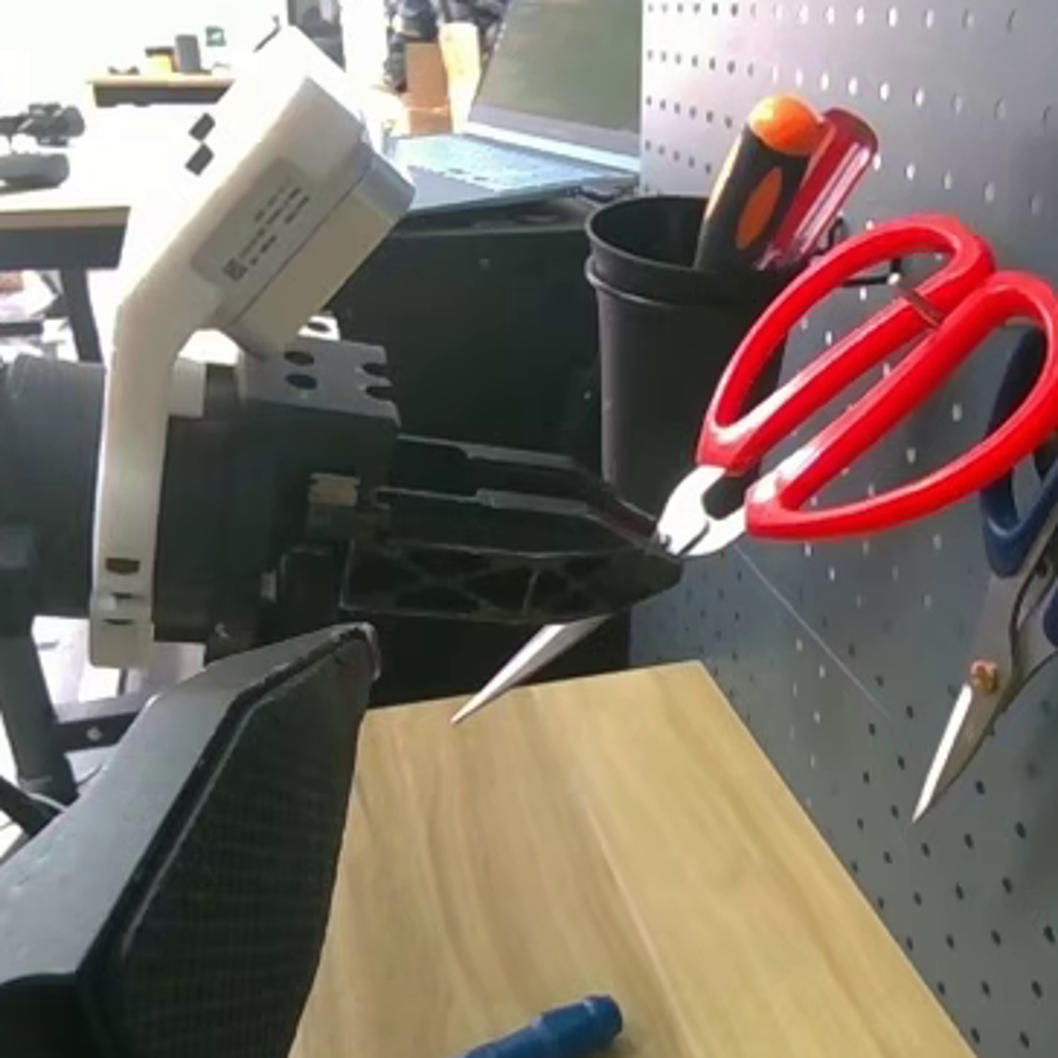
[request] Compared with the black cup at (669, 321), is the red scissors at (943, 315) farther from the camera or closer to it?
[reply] Closer
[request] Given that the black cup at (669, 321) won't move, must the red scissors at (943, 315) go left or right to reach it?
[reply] Left
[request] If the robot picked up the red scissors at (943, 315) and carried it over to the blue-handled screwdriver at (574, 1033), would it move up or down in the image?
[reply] Down
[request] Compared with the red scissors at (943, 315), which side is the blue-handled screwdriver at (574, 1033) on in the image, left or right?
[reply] Left
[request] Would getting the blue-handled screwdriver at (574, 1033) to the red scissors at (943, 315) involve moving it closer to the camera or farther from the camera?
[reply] Closer
